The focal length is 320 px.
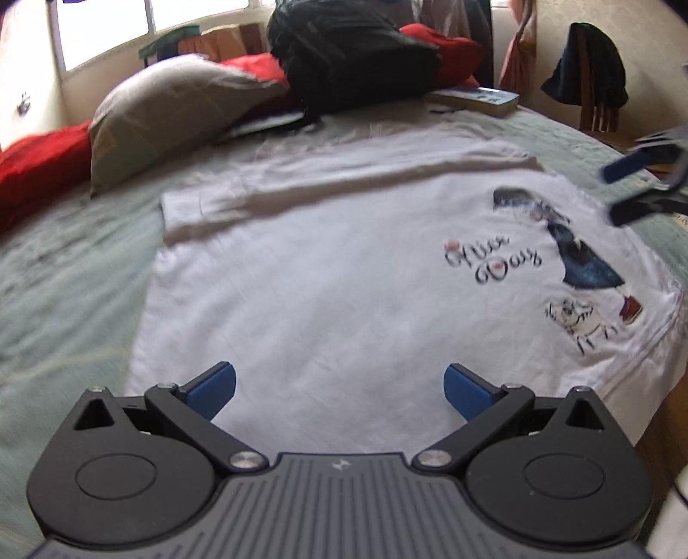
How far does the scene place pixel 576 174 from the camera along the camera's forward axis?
0.341m

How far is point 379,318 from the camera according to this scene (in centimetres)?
18.6

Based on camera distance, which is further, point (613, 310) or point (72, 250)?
point (72, 250)

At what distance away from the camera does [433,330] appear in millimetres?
176

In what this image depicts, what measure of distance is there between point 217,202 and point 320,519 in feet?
1.065

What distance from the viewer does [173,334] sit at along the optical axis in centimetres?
18.8

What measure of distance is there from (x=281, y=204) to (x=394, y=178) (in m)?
0.119

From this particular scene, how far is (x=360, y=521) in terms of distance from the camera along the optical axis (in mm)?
43

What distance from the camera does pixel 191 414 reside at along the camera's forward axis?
0.076m

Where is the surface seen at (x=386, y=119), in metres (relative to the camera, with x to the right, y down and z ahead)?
(0.082, -0.311, 0.522)

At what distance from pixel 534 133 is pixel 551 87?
0.822 metres

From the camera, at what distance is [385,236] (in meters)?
0.245

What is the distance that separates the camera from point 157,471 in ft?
0.162

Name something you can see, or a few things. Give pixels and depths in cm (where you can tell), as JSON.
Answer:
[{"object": "white T-shirt", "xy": [327, 275], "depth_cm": 21.7}, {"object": "green bedspread", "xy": [65, 275]}]

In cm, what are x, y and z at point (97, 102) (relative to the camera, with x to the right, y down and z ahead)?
(-178.0, -137.7, 151.7)

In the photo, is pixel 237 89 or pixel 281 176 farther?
pixel 237 89

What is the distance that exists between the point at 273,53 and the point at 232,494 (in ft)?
2.637

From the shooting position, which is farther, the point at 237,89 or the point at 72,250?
the point at 237,89
